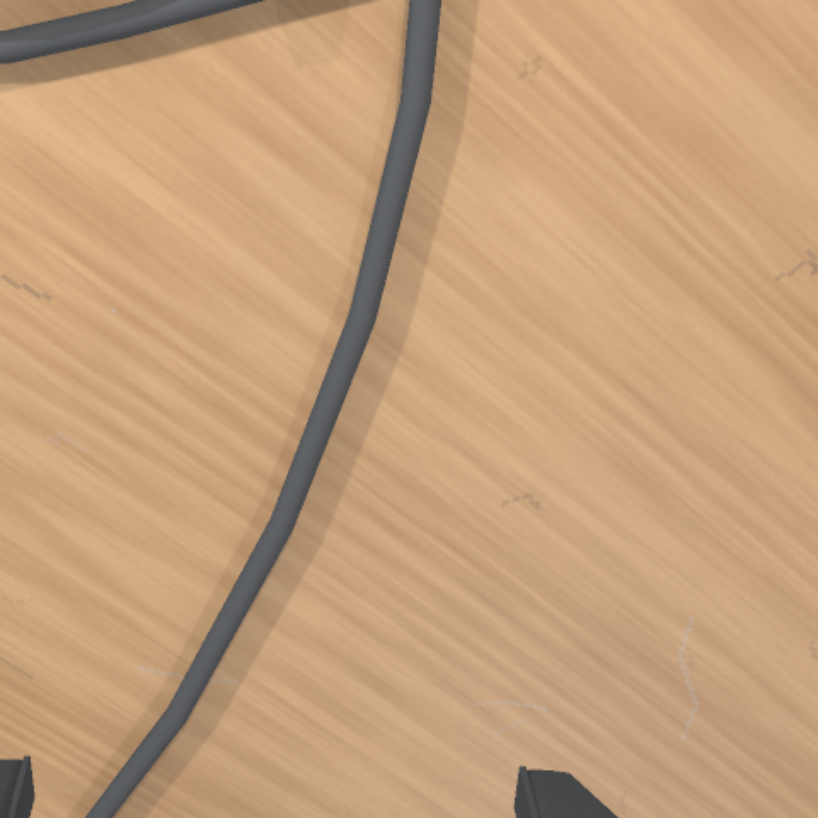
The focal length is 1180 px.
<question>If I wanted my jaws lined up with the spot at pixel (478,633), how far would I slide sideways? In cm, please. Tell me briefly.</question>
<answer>Roughly 3.0 centimeters to the right.</answer>
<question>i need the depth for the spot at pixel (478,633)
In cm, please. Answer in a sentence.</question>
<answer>The camera is 17.5 centimeters from the spot at pixel (478,633).</answer>
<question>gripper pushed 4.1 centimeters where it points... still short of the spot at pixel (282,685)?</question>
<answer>Yes</answer>
